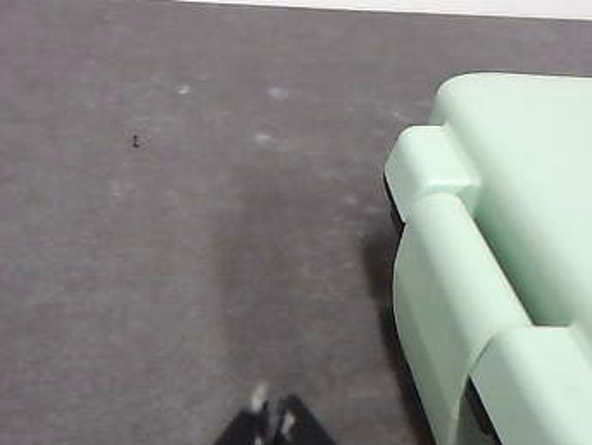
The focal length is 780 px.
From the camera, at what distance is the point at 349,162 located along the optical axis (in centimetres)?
45.5

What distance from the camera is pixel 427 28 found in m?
0.685

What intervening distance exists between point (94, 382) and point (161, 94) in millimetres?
269

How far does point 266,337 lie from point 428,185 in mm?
92

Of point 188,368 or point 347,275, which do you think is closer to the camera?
point 188,368

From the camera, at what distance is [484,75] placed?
347 mm

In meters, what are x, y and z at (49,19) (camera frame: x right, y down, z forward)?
(-0.194, -0.159, 0.615)

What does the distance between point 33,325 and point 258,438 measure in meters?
0.228

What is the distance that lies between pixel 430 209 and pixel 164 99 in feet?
0.914

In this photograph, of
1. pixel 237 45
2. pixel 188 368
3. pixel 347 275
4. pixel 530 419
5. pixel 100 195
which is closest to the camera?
pixel 530 419

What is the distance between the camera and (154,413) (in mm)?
276

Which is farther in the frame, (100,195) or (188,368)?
(100,195)

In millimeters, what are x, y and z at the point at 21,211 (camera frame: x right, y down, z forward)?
(-133, -5, 377)

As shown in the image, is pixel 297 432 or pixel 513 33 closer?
pixel 297 432

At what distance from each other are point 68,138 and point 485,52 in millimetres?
354

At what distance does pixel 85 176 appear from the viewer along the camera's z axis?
41.1cm

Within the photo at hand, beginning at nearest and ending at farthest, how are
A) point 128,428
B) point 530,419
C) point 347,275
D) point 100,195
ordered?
point 530,419 → point 128,428 → point 347,275 → point 100,195

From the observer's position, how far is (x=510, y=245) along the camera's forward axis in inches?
9.94

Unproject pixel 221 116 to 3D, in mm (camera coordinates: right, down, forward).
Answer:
(-47, -67, 492)

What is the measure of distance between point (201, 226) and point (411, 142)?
12.3 cm

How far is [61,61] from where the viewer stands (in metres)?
0.542

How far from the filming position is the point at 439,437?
258 millimetres

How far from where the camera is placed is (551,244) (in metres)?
0.237
